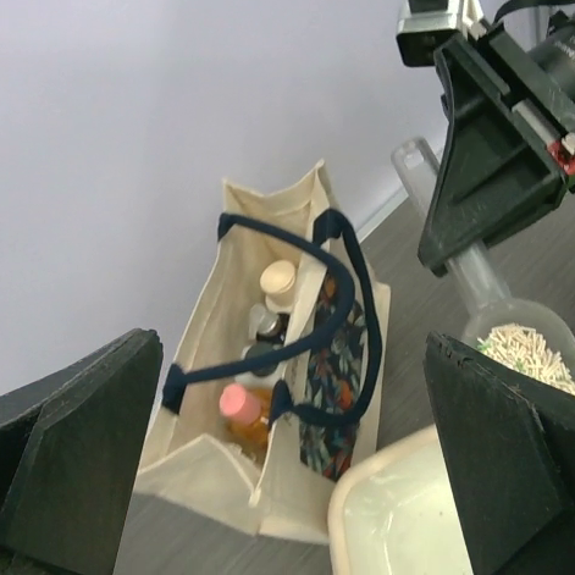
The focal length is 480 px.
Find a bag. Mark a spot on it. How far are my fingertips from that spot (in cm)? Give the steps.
Where the fingertips would meet: at (291, 343), depth ≈ 14.9 cm
Bag: at (192, 465), depth ≈ 39.4 cm
Ahead = object depth - fingertip depth = 39.4 - 14.9 = 24.5 cm
Right of the fingertips ≈ -8.8 cm
Down from the fingertips ≈ 13.1 cm
Distance = sqrt(ahead^2 + right^2 + down^2) = sqrt(24.5^2 + (-8.8)^2 + 13.1^2) = 29.1 cm
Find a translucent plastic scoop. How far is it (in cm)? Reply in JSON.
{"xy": [490, 303], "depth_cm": 25.8}
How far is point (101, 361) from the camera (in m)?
0.111
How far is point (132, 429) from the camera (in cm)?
12.3
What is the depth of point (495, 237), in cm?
27.9
